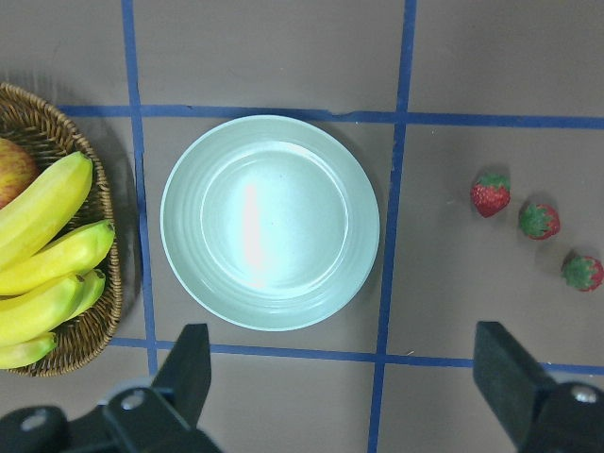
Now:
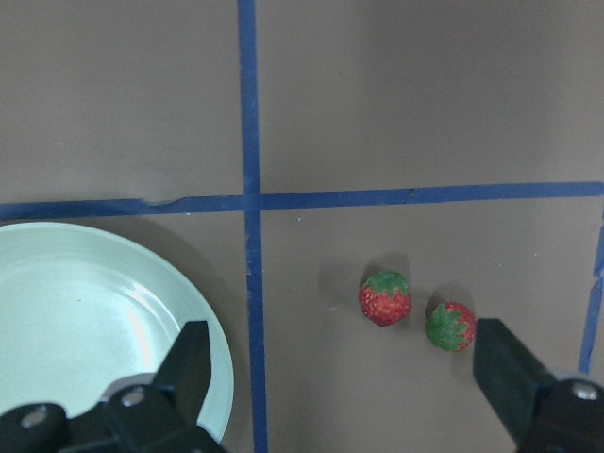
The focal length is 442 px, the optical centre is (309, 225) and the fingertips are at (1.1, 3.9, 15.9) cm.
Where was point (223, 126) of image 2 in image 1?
[387, 62]
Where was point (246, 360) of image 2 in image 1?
[383, 234]
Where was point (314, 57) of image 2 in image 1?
[456, 15]
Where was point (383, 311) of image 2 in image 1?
[489, 199]
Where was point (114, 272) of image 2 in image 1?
[310, 156]
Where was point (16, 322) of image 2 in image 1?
[242, 189]
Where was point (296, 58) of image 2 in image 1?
[444, 16]
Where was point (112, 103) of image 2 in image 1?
[316, 42]
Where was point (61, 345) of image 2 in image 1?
[267, 208]
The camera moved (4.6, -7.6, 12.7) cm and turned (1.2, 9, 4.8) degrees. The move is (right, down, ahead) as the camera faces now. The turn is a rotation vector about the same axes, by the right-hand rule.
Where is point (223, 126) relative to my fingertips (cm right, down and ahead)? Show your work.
Match in image 1: (387, 62)
Lens distortion: small
Without the rotation = (387, 62) rotated by (-1.2, -9, -4.8) degrees = (303, 71)
Disparity in x = 303 - 223 = 80 px
Pixels from centre = 303 - 309 = -6 px
Depth = (focal length × move right - pixels from centre × move ahead) / disparity = (442 × 4.6 - (-6) × 12.7) / 80 = (2033.2 - (-76.2)) / 80 = 2109.4 / 80 = 26.4 cm
Right of the camera = (x - centre x) × depth / focal length = (223 - 309) × 26.4 / 442 = -5.1 cm
Down from the camera = (y - centre y) × depth / focal length = (126 - 225) × 26.4 / 442 = -5.9 cm
Offset = (right, down, depth) - fingertips = (-5.1, -5.9, 26.4) - (1.1, 3.9, 15.9) = (-6.2, -9.8, 10.5) cm
Between the fingers? no
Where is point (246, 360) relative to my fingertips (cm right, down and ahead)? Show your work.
Match in image 1: (383, 234)
Lens distortion: small
Without the rotation = (383, 234) rotated by (-1.2, -9, -4.8) degrees = (314, 240)
Disparity in y = 240 - 360 = -120 px
Pixels from centre = 240 - 225 = 15 px
Depth = (focal length × move down - pixels from centre × move ahead) / disparity = (442 × (-7.6) - 15 × 12.7) / (-120) = (-3359.2 - 190.5) / (-120) = -3549.7 / (-120) = 29.6 cm
Right of the camera = (x - centre x) × depth / focal length = (246 - 309) × 29.6 / 442 = -4.2 cm
Down from the camera = (y - centre y) × depth / focal length = (360 - 225) × 29.6 / 442 = 9.0 cm
Offset = (right, down, depth) - fingertips = (-4.2, 9.0, 29.6) - (1.1, 3.9, 15.9) = (-5.3, 5.1, 13.7) cm
Between the fingers? no
